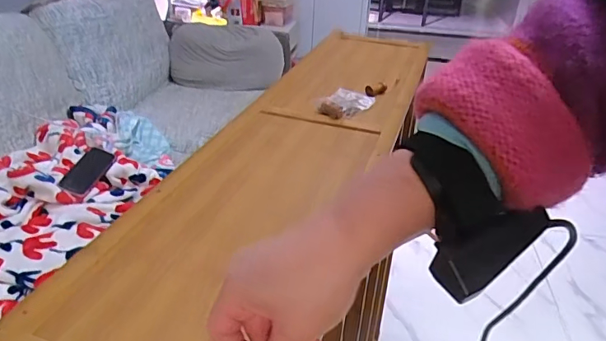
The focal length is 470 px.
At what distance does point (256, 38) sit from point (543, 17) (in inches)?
79.27

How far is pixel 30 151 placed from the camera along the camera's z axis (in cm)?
131.8

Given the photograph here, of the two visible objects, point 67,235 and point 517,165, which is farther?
point 67,235

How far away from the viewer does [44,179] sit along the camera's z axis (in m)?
1.173

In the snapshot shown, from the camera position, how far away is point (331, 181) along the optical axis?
0.553 metres

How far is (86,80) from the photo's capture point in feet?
5.588

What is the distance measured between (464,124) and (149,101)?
1.840m

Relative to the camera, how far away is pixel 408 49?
101.1cm

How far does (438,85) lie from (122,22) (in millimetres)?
1882

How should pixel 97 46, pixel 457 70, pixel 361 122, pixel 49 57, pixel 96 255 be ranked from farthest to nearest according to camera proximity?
pixel 97 46
pixel 49 57
pixel 361 122
pixel 96 255
pixel 457 70

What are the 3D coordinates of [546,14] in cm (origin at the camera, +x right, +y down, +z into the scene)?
(13.0, -8.4, 25.0)

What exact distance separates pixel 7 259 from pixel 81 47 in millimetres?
944

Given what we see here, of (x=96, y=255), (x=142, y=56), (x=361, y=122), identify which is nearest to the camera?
(x=96, y=255)

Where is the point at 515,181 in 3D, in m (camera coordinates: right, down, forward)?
(0.110, 0.006, 0.241)

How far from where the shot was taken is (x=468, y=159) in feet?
0.823

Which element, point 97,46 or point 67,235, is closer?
point 67,235

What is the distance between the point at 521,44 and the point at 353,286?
0.162 meters

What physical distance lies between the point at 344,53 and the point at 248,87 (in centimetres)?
121.9

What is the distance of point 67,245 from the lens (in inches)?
41.93

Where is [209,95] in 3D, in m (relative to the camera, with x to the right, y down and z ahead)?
(-0.387, -0.312, 1.937)

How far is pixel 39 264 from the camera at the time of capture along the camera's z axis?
1.025m

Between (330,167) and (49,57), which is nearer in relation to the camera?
(330,167)

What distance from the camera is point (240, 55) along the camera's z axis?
2.075 meters
